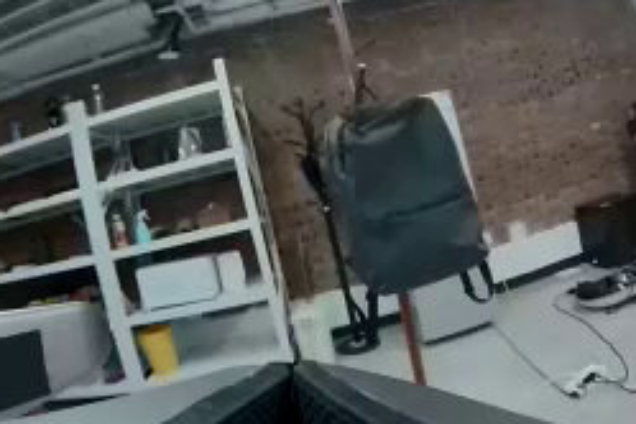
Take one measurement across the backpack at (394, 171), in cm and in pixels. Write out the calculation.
Actual span ≈ 39.8 cm
Opposite edges: (377, 102), (423, 285)
Apparent span = √((423 - 377)² + (285 - 102)²) = 189 px
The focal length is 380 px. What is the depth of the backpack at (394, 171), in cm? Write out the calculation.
Depth = focal length · actual span / apparent span = 380 · 39.8 / 189 = 80.0 cm
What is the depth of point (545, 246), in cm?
263.4
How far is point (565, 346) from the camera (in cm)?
157.2
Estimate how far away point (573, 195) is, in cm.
266.8
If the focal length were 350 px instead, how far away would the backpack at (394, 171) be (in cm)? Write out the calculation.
Depth = focal length · actual span / apparent span = 350 · 39.8 / 189 = 73.7 cm
